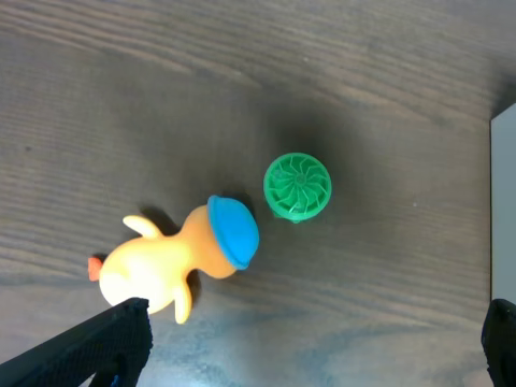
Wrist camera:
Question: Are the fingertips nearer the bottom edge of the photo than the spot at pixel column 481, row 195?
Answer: Yes.

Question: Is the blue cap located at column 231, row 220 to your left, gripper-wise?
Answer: yes

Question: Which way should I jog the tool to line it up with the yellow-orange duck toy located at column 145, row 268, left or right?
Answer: That's left.

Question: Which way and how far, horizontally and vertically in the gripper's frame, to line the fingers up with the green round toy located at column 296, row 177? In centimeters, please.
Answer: To center the green round toy located at column 296, row 177 on the tool axis, the gripper moves 1.1 cm to the left and 3.3 cm down.

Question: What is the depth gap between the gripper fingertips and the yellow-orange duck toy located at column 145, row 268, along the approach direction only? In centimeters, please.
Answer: Around 10.0 cm to go.

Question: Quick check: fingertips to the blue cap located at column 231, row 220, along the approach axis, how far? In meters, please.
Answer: 0.128 m or so.

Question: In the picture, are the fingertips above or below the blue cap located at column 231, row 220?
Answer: The fingertips appear below the blue cap located at column 231, row 220 in the picture.

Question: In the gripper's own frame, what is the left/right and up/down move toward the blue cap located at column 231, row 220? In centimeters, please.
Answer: Aligning the claw with the blue cap located at column 231, row 220 in the gripper frame takes 5.2 cm to the left and 4.5 cm down.

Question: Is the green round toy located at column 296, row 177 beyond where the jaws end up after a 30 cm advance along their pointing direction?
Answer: no

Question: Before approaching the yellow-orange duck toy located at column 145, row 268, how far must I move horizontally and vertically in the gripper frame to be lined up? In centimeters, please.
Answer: You'd move 10.1 cm to the left and 6.2 cm down.

